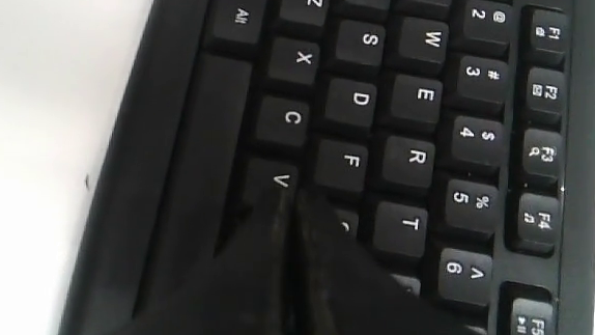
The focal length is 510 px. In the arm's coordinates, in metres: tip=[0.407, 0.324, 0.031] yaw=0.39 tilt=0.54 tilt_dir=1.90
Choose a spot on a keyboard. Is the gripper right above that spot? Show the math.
Keyboard: at (381, 46)
Where the gripper would land: (285, 244)
Offset right in the image ~ 0.029 m
Offset up in the image ~ 0.060 m
Image right, in the arm's axes = (cos(yaw), sin(yaw)) = (cos(0.39), sin(0.39)) = (0.925, 0.380)
Image up, in the arm's axes = (-sin(yaw), cos(yaw)) = (-0.380, 0.925)
Move = offset right * image right + offset up * image up = 0.029 * (0.925, 0.380) + 0.060 * (-0.380, 0.925) = (0.004, 0.067) m
Target = tip + move = (0.407, 0.324) + (0.004, 0.067) = (0.411, 0.391) m
Length of the move = sqrt(0.004**2 + 0.067**2) = 0.067 m
Lined up (within 0.02 m)? 0.067 >= 0.02, so no
